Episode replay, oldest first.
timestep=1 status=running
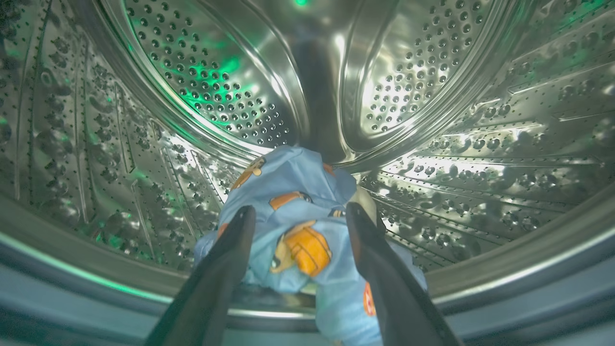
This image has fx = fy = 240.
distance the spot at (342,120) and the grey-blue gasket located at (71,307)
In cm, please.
32.9 centimeters.

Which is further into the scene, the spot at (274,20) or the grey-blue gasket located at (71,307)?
The spot at (274,20).

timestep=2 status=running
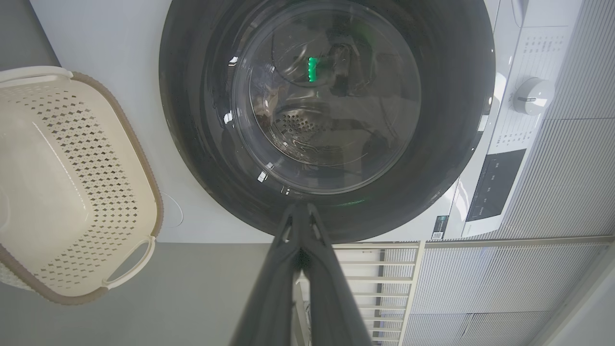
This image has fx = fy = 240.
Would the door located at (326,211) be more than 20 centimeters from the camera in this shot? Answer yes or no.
Yes.

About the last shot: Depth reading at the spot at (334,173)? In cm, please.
43.5 centimeters.

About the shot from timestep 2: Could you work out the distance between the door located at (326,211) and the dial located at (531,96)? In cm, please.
37.4 centimeters.

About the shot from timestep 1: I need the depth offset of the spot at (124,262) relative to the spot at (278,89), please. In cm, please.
-19.3 centimeters.

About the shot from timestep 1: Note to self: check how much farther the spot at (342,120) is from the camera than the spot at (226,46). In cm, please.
5.0 centimeters.

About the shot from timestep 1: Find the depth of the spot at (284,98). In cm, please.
33.5 centimeters.

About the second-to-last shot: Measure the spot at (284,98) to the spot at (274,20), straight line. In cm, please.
9.5 centimeters.

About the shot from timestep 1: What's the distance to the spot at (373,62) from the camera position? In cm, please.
30.3 centimeters.

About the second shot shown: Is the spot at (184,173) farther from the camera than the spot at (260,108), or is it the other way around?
The spot at (184,173).

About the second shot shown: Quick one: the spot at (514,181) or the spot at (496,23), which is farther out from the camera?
The spot at (514,181).

